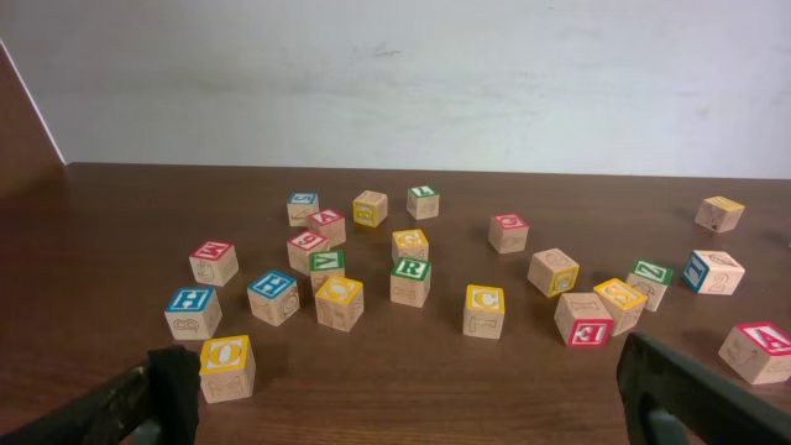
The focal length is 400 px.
<question>Approach-axis distance from fingertips to the cube located at <193, 313>, please. (in mm)</question>
<answer>approx. 174 mm</answer>
<question>In this picture, how far from the camera is the block located at <757, 346>? (in mm)</question>
<answer>approx. 284 mm</answer>
<question>From the jaws, how far left or right is the cube located at <193, 313>? (in mm)</question>
<answer>left 155 mm</answer>
<question>The block located at <757, 346> on the left side of the tool? True or false?</question>
<answer>false</answer>
